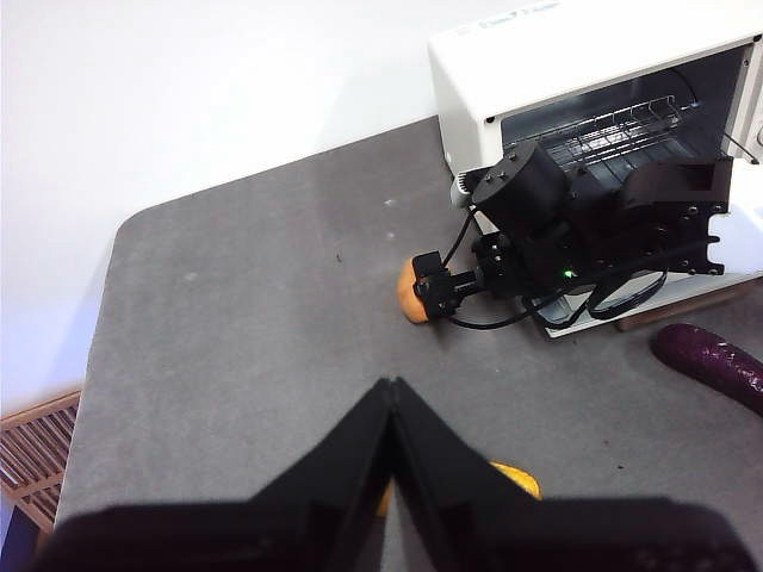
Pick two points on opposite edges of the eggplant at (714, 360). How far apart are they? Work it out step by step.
Real span ≈ 4.2 cm
Edge pixels: (703, 383), (725, 341)
Span in the image = √((725 - 703)² + (383 - 341)²) = 47 px
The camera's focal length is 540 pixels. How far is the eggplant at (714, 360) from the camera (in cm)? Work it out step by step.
Distance = focal length × real span / span in the image = 540 × 4.2 / 47 = 48.3 cm
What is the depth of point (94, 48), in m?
0.733
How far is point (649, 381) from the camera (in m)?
0.506
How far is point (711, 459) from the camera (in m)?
0.449
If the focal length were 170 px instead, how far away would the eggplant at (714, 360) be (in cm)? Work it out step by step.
Distance = focal length × real span / span in the image = 170 × 4.2 / 47 = 15.2 cm
